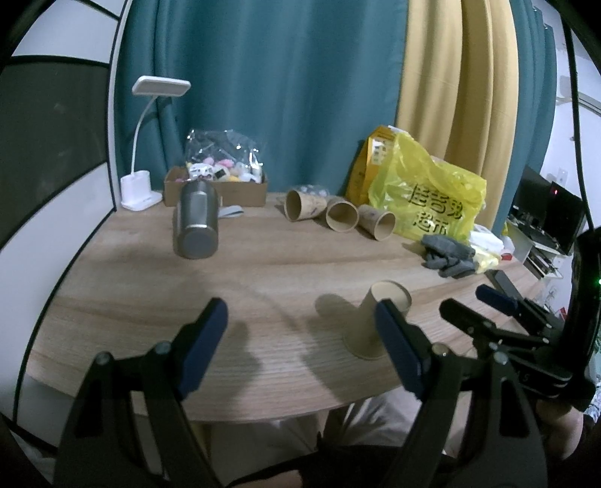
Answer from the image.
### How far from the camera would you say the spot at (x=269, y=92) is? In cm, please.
Looks like 51.7 centimetres.

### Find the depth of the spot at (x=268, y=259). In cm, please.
It's 39.8 centimetres away.

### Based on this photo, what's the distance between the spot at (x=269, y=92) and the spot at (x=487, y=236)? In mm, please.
Looks like 677 millimetres.

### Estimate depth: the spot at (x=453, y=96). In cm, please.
I'd estimate 56.7 centimetres.

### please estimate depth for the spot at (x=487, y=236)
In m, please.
It's about 0.438 metres away.

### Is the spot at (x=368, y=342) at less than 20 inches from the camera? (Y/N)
Y

